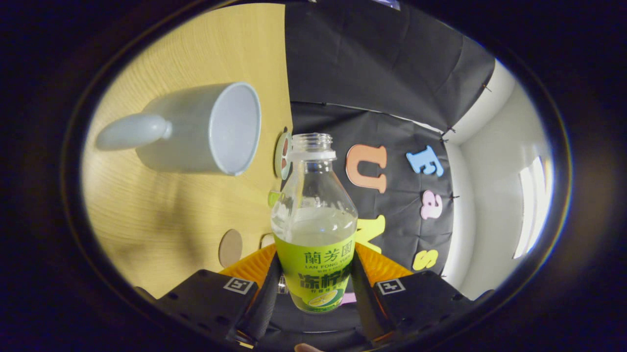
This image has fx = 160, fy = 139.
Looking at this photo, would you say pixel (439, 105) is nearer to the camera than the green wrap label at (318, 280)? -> No.
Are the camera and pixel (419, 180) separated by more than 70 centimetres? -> Yes.
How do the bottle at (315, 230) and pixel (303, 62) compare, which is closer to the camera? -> The bottle at (315, 230).
